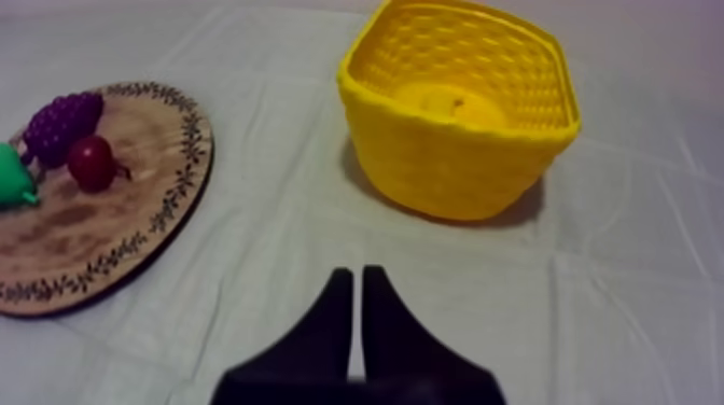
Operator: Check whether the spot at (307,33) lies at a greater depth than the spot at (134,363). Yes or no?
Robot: Yes.
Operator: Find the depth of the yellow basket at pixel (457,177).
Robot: 28.8 centimetres.
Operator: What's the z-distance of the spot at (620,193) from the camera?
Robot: 38.2 centimetres.
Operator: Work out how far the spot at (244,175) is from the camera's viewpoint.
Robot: 35.6 centimetres.
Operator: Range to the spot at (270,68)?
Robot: 46.9 centimetres.
